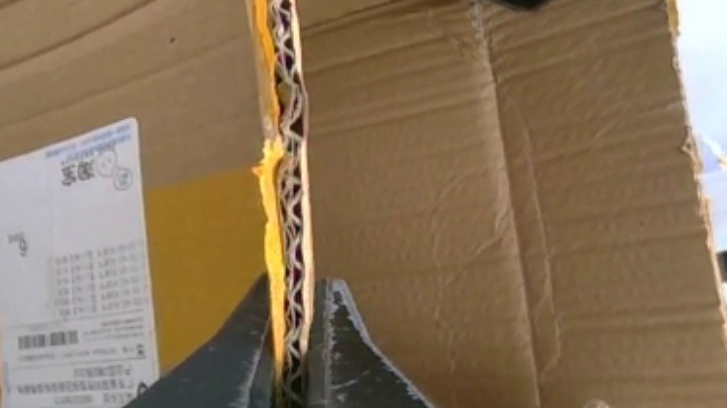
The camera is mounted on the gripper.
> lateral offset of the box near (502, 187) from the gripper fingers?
3.0 inches right
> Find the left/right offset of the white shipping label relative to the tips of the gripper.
2.6 inches left
